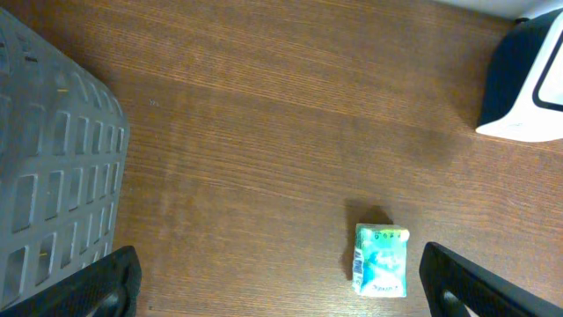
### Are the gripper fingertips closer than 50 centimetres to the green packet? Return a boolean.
True

